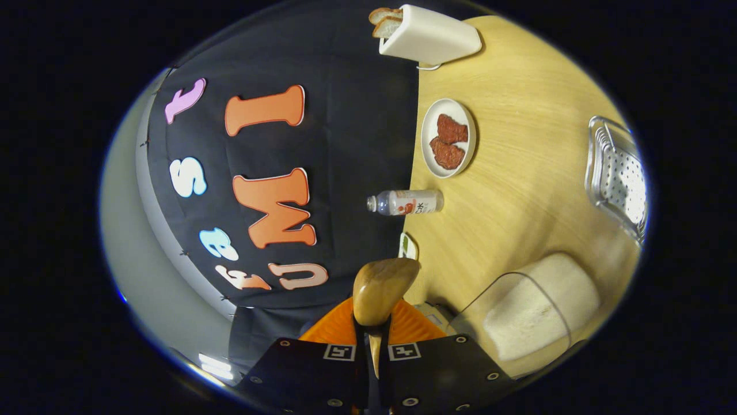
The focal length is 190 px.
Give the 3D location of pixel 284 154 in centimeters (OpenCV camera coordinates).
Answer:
(-28.9, -21.7, 55.1)

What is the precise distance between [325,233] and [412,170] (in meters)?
0.443

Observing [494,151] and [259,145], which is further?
[259,145]

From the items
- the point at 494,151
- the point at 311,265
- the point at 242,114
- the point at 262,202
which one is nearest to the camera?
the point at 494,151

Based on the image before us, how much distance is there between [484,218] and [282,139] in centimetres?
61.9

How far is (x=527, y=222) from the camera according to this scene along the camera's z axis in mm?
194

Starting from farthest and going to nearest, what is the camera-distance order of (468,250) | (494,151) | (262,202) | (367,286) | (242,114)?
1. (262,202)
2. (242,114)
3. (468,250)
4. (494,151)
5. (367,286)

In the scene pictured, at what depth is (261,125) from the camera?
0.474m

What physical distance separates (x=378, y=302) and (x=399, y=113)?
2.017 ft

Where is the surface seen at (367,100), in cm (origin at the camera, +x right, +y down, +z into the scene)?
(-0.8, -39.8, 48.8)

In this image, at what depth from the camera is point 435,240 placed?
51.1 centimetres

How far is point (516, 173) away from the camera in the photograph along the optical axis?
0.681ft

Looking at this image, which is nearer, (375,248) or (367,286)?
(367,286)

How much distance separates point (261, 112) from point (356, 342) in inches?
26.74

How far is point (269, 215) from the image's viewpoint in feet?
2.134

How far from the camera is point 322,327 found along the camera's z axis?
0.086 m

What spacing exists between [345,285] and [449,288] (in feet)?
2.015

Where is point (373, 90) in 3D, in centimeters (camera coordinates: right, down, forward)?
(1.3, -43.4, 46.8)

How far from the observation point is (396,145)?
59.7 cm

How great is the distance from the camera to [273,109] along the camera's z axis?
45.1 cm

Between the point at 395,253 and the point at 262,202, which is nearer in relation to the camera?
the point at 262,202

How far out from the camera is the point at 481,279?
0.982 feet

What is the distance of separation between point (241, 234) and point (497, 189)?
2.886 ft
